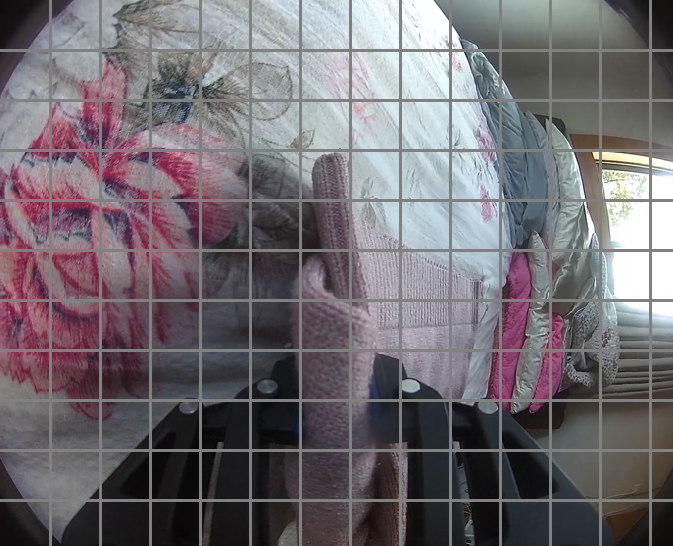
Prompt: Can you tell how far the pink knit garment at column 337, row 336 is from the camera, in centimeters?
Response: 8.1 centimetres

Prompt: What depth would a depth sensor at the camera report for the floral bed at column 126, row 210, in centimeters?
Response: 6.3 centimetres

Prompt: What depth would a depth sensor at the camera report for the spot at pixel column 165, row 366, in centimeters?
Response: 8.0 centimetres

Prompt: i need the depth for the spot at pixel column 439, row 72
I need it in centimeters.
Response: 33.9 centimetres

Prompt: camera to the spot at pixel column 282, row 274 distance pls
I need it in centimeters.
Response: 12.3 centimetres

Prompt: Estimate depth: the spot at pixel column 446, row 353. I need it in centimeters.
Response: 33.3 centimetres

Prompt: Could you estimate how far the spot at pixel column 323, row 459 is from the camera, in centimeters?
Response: 7.2 centimetres

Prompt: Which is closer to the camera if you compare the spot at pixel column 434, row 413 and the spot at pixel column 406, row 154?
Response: The spot at pixel column 434, row 413

